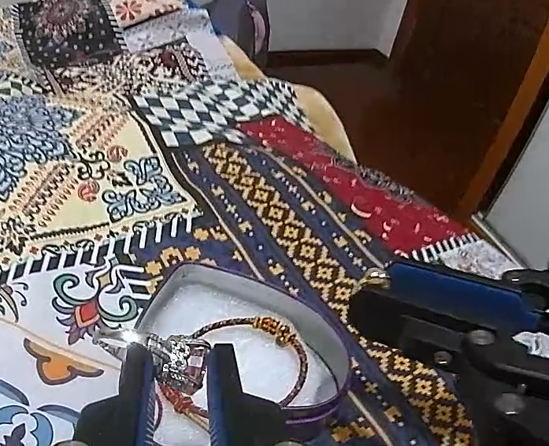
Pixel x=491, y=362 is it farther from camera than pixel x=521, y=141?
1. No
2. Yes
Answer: 1
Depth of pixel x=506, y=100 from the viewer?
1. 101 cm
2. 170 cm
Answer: 2
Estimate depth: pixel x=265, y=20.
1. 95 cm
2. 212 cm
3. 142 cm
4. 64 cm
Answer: 3
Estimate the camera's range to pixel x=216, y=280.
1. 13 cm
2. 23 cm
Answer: 2
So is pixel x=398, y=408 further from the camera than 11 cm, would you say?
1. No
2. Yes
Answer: 2
